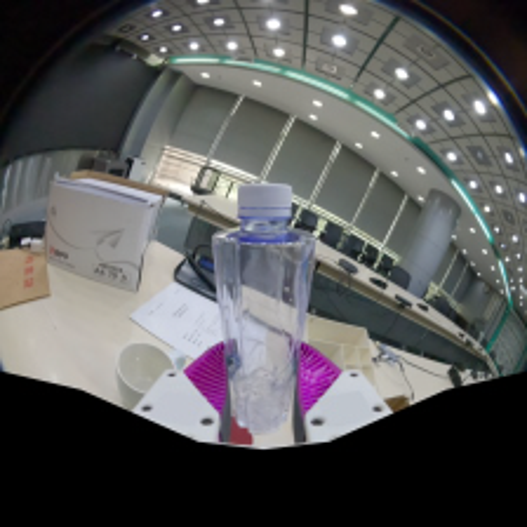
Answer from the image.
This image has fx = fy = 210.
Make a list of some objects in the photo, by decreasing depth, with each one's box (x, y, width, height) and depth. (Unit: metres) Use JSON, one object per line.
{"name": "black office chair", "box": [376, 254, 17, 24], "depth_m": 5.399}
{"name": "black office chair", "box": [360, 245, 19, 23], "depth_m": 5.235}
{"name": "black office chair", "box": [294, 209, 24, 24], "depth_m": 4.945}
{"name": "black office chair", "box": [341, 235, 24, 26], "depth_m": 4.931}
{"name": "black office chair", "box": [320, 221, 23, 28], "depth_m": 4.797}
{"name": "black office chair", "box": [191, 167, 28, 28], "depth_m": 4.496}
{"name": "black office chair", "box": [388, 266, 24, 23], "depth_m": 2.968}
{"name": "beige tray", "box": [306, 315, 70, 71], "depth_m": 0.464}
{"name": "white paper sheet", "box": [129, 282, 95, 76], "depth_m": 0.436}
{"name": "white mug", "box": [115, 343, 59, 66], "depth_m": 0.229}

